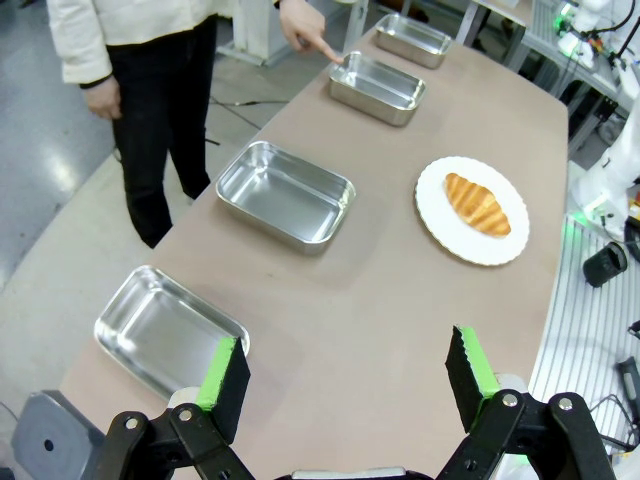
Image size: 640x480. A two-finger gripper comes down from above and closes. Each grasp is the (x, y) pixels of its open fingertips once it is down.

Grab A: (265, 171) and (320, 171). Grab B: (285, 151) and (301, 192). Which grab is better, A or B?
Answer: B

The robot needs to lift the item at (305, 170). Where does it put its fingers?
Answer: [[327, 224], [346, 231]]

